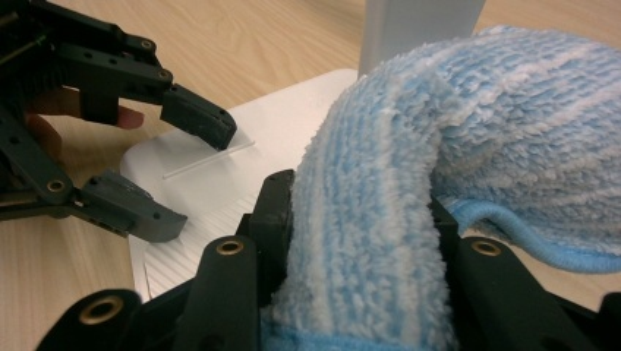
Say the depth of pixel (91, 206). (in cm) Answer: 12.5 cm
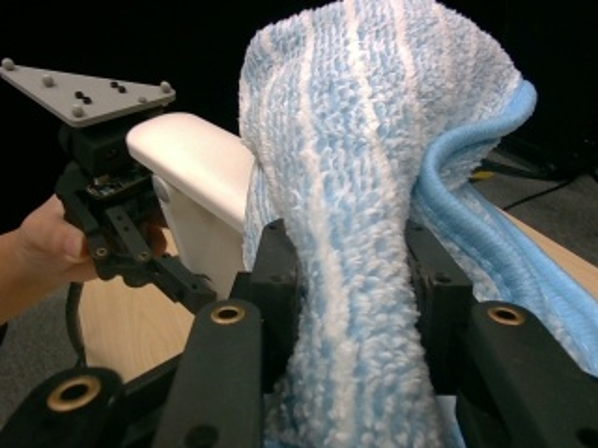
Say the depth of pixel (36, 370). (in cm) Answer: 123.3 cm
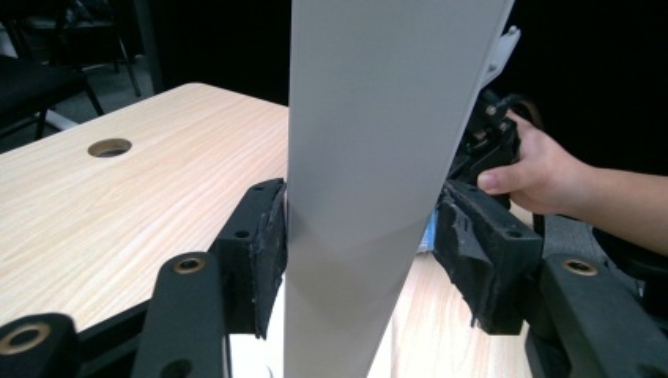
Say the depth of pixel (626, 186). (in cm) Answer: 30.9 cm
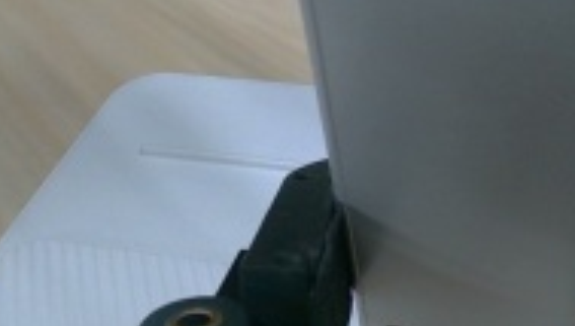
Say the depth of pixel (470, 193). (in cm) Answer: 7.3 cm
